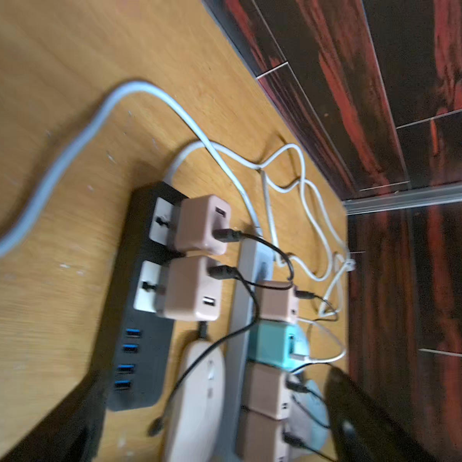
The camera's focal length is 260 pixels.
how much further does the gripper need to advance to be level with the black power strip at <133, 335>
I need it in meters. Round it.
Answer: 0.07m
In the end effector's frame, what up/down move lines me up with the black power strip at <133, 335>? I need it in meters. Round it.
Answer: 0.06m down
